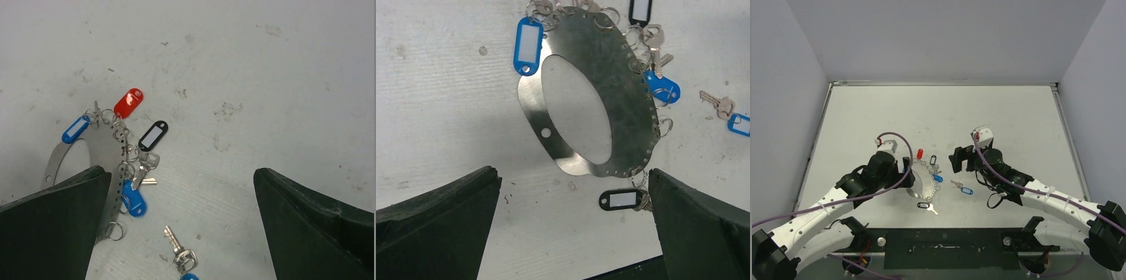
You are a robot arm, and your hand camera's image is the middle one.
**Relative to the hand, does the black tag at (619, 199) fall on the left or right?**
Right.

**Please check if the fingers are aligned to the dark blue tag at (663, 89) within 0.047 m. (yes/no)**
No.

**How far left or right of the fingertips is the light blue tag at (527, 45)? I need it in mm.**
42 mm left.

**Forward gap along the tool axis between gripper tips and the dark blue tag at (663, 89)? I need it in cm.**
Around 12.5 cm.

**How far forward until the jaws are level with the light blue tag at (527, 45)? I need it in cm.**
Around 11.8 cm.

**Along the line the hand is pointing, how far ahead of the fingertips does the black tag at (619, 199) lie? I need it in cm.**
Around 4.1 cm.

